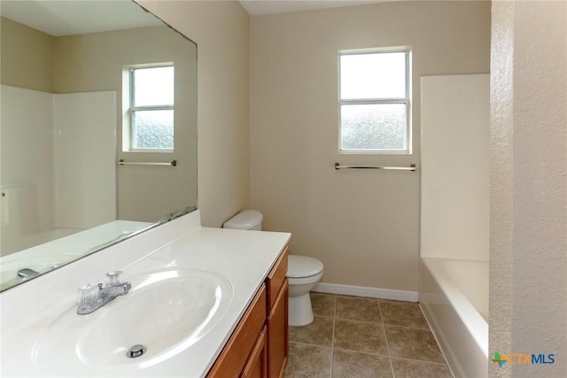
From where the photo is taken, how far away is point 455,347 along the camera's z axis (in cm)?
167

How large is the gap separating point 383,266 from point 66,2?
8.54 ft

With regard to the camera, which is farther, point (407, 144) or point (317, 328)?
point (407, 144)

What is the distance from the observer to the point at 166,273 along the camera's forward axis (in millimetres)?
1130

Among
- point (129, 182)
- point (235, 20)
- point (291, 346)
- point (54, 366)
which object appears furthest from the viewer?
point (235, 20)

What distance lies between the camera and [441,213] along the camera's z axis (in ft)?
7.87

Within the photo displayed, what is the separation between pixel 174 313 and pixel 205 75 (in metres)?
1.43

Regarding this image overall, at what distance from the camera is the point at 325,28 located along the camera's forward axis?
2494mm

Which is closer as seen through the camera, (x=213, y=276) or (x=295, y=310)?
(x=213, y=276)

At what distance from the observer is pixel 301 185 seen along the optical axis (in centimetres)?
263

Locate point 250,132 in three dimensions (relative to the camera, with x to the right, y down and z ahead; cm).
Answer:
(-31, -53, 271)

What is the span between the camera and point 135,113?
1296 mm

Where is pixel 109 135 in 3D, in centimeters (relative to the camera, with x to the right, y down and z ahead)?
(-69, -21, 114)

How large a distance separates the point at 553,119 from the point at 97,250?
135cm

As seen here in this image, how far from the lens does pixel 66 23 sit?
950 mm

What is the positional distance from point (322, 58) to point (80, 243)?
227 cm

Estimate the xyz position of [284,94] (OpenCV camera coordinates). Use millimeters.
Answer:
(12, -855, 2600)

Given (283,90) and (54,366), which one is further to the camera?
(283,90)

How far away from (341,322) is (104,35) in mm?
2231

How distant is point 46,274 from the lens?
2.79 ft

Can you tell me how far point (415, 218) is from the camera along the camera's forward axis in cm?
245

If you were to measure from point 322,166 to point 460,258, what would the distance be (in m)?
1.37

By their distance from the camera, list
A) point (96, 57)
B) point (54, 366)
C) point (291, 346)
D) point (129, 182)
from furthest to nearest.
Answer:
point (291, 346)
point (129, 182)
point (96, 57)
point (54, 366)
